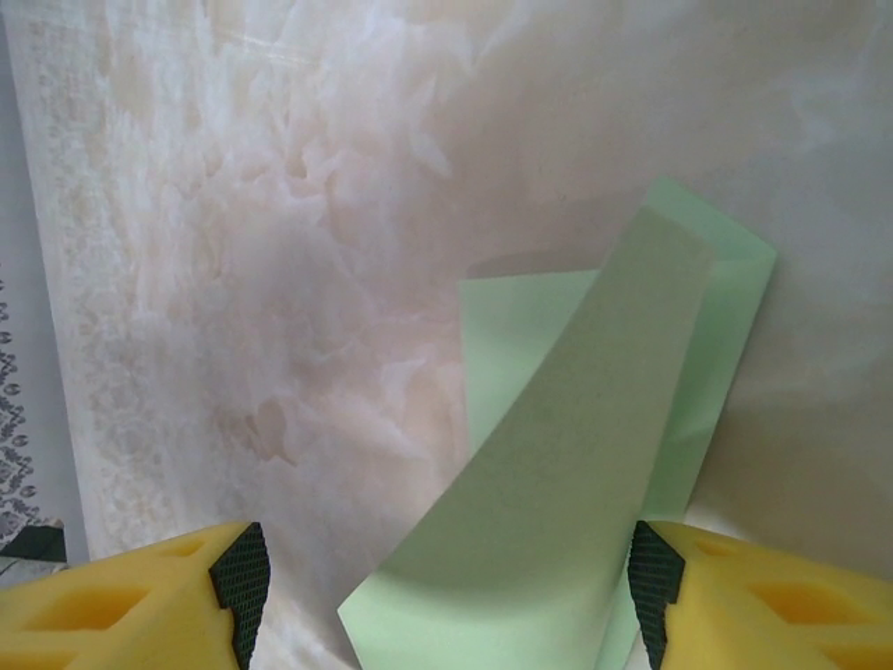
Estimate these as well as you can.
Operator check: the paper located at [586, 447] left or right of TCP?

right

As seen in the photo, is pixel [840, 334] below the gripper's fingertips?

no

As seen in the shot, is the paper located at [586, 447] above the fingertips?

yes

